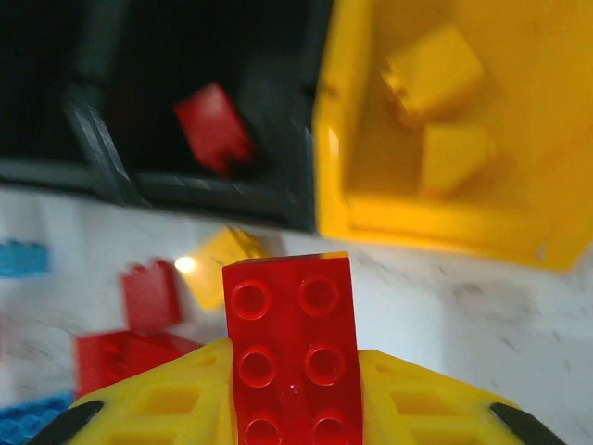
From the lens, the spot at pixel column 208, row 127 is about 21.6 cm away.
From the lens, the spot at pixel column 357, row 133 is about 20.9 cm away.
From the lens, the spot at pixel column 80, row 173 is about 22.0 cm away.
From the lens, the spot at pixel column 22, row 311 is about 26.4 cm away.
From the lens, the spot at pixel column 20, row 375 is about 25.6 cm away.
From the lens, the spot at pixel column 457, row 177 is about 18.1 cm away.
